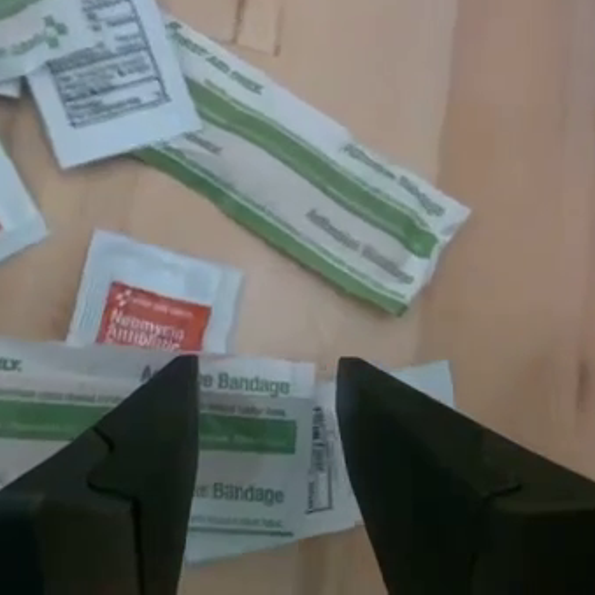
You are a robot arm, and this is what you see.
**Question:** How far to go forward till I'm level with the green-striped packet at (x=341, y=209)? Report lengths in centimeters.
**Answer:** 3.3 centimeters

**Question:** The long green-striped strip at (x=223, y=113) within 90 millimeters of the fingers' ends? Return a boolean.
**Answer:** true

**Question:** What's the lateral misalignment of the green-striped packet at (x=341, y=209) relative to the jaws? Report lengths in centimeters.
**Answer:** right: 1.8 centimeters

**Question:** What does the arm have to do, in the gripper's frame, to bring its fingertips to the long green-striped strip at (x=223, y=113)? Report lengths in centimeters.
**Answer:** left: 0.9 centimeters, then up: 4.6 centimeters, then forward: 3.8 centimeters

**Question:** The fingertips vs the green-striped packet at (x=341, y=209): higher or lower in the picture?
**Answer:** lower

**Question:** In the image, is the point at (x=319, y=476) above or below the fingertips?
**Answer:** below

